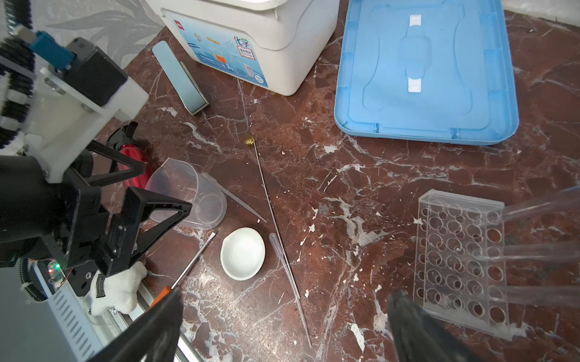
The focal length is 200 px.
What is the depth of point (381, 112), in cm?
33.0
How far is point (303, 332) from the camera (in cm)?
26.0
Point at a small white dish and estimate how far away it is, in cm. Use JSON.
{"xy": [242, 254], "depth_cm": 29.4}
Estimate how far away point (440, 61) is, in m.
0.339
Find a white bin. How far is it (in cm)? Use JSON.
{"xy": [262, 40], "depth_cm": 27.2}
